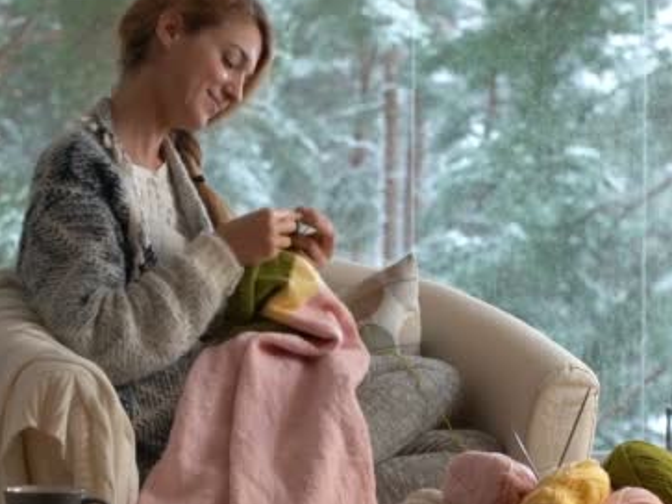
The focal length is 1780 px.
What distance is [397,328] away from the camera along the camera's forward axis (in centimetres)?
294

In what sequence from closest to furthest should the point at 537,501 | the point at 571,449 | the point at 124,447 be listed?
the point at 537,501
the point at 124,447
the point at 571,449

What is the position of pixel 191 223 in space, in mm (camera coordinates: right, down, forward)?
(-230, -46, 2834)

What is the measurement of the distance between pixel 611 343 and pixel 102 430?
103 inches

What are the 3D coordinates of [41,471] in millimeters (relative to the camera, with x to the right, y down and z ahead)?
(-378, 282, 2287)

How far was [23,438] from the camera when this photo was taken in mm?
2292

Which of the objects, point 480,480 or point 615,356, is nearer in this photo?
point 480,480

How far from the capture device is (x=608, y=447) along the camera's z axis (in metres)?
4.68

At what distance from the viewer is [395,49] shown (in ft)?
14.8

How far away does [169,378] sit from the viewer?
258cm

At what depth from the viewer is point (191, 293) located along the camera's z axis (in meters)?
2.51

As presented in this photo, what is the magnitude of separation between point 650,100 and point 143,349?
2479 millimetres

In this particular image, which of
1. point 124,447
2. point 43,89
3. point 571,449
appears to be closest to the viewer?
point 124,447

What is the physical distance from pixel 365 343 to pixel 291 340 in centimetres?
32

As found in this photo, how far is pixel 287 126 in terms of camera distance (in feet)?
14.6

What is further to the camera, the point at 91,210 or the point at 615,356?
the point at 615,356

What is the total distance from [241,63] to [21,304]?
1.68 ft

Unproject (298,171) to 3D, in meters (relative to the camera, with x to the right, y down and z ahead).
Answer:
(-0.09, -0.20, 4.47)

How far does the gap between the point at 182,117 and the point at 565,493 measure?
4.00 ft

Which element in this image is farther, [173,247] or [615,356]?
[615,356]

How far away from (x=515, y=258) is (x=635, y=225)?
332 mm

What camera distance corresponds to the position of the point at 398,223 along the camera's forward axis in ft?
14.9

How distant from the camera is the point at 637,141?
463cm
